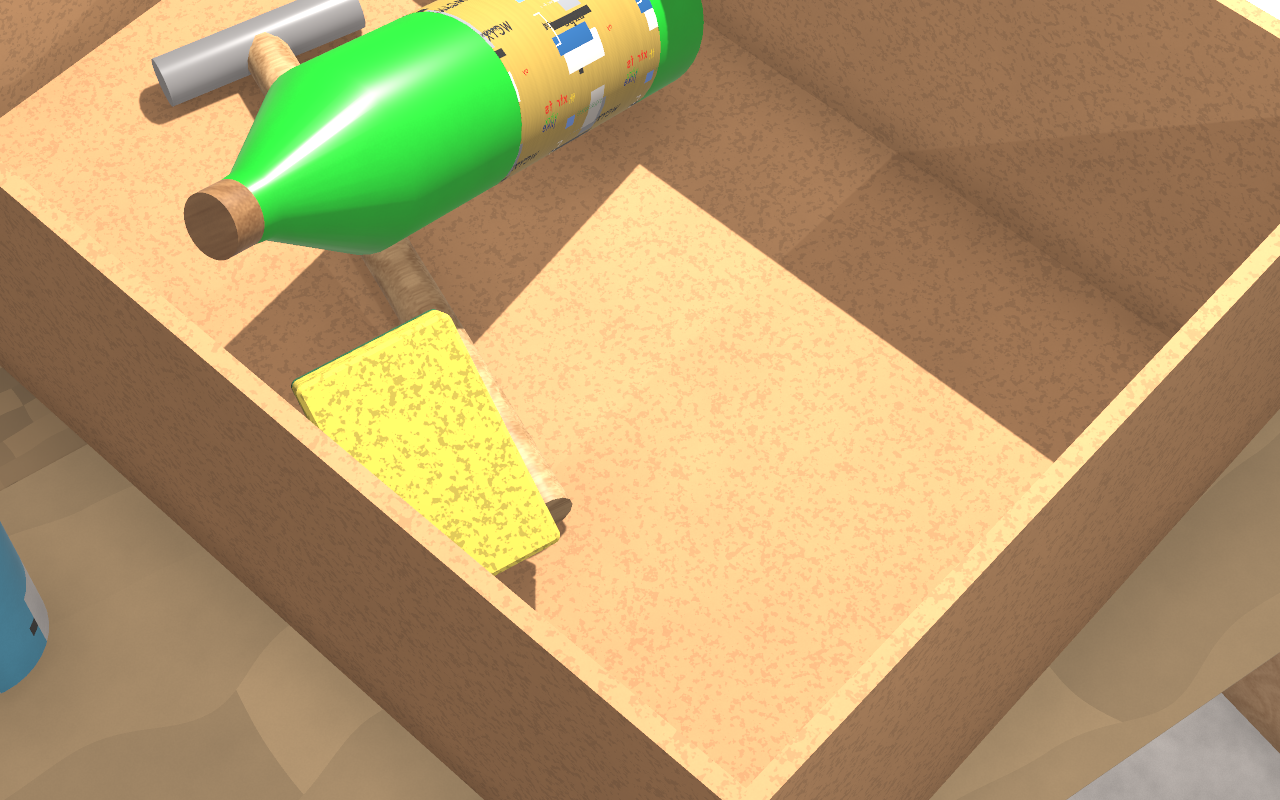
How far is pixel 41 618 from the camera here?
961mm

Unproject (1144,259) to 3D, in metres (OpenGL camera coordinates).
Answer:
(0.238, 0.066, -1.028)

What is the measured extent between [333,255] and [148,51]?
0.173 metres

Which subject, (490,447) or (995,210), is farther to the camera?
(995,210)

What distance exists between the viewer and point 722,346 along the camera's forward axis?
3.458ft

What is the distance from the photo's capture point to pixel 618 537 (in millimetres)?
999

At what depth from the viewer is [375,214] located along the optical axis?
92.8 centimetres

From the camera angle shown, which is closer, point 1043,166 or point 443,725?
point 443,725

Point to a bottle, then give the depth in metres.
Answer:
(434,116), 0.937 metres

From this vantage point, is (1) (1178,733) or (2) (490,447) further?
(1) (1178,733)

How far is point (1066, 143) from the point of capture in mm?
1012

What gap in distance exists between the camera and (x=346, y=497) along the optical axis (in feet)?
2.557

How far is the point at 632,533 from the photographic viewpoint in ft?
3.280

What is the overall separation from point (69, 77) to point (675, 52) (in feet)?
1.068

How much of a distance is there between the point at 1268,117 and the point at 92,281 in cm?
48.2

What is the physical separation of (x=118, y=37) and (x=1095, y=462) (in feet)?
2.047

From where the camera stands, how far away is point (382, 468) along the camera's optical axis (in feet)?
3.039

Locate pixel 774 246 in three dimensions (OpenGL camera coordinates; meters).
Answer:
(0.067, 0.077, -1.086)
